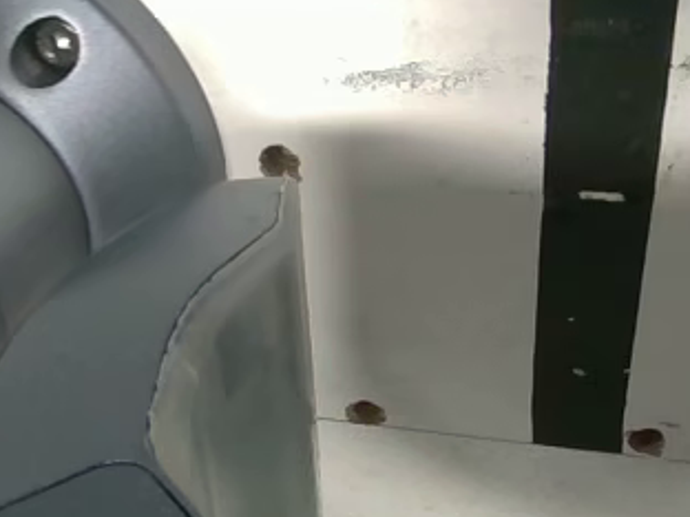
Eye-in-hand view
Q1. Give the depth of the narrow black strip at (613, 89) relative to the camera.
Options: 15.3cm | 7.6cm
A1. 15.3cm

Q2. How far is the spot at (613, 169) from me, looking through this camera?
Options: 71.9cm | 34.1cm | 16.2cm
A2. 16.2cm

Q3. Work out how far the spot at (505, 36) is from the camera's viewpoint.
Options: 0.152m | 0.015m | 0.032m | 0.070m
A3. 0.152m

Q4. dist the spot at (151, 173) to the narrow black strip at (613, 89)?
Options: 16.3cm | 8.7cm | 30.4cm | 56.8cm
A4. 8.7cm

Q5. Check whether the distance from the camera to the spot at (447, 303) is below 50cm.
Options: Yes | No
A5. Yes

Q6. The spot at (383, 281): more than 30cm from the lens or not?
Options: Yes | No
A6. No

